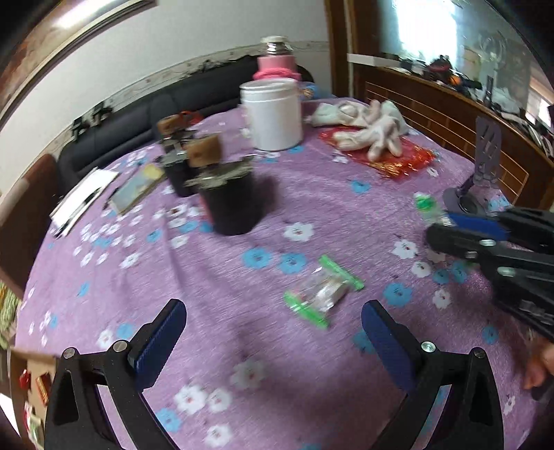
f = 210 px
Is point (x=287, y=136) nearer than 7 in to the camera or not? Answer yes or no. no
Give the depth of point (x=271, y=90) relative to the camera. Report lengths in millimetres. roughly 235 mm
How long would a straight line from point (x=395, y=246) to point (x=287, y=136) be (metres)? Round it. roughly 0.22 m
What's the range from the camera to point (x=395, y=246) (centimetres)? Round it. roughly 18 cm
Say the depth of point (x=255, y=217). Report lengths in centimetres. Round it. roughly 21 cm
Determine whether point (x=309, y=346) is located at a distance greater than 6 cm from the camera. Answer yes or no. yes
